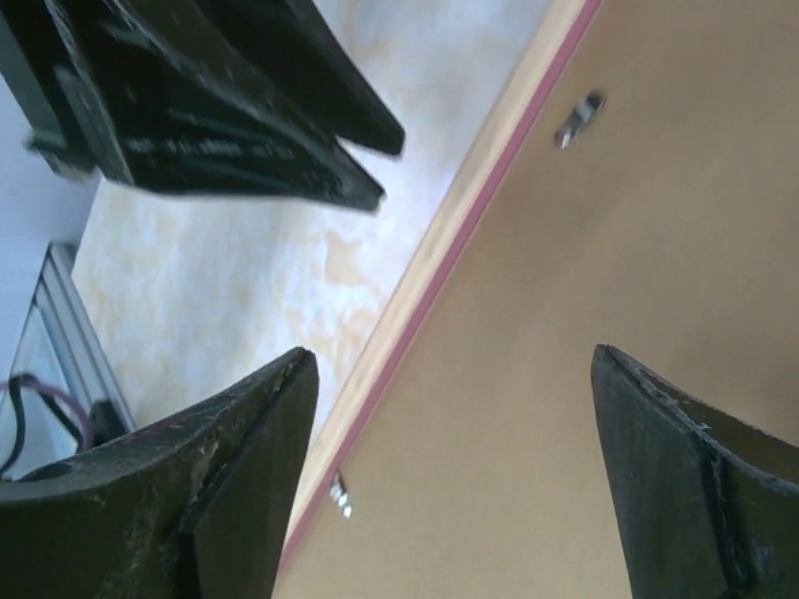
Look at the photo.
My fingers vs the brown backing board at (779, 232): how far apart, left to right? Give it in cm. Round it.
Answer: 10 cm right or so.
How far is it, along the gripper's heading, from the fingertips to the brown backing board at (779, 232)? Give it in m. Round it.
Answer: About 0.04 m.
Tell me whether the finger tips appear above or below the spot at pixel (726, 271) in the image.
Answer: The finger tips appear below the spot at pixel (726, 271) in the image.
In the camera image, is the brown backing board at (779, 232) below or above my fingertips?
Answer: In the camera image, the brown backing board at (779, 232) is above the fingertips.
